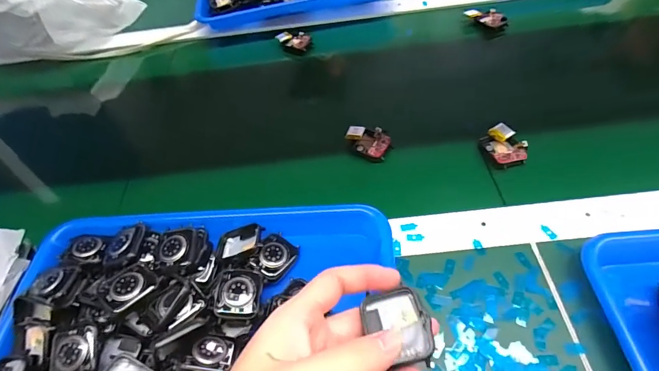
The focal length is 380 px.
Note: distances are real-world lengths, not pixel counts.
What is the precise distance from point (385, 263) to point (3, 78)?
793 millimetres

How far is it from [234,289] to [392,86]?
3.095ft

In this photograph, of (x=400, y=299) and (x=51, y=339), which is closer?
(x=400, y=299)

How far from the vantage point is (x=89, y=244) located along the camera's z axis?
36.1cm

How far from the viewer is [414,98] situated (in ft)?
3.778

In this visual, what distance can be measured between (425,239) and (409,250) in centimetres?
2.0

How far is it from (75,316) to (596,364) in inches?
16.28

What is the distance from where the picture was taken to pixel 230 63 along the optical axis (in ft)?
2.294

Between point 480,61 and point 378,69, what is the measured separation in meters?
0.293

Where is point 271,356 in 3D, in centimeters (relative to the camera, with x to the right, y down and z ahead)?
(-2.8, 8.3, 18.4)

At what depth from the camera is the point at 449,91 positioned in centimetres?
113.4

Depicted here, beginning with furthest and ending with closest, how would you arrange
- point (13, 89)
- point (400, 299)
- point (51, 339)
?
point (13, 89) > point (51, 339) > point (400, 299)

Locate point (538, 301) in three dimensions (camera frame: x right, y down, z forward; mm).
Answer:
(175, 98, 320)

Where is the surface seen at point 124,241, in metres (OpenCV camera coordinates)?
(-0.187, 0.051, 0.346)

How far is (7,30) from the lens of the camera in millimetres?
588

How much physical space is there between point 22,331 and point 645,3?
0.935 meters

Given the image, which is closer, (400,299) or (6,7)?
(400,299)

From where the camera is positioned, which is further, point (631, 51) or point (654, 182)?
point (631, 51)

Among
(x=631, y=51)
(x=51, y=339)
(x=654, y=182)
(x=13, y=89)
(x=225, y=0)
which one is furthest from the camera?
(x=631, y=51)

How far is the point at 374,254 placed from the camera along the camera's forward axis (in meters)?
0.339

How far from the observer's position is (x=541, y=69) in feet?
3.393

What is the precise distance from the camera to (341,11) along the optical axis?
62.8 centimetres

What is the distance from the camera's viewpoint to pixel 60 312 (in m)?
0.313
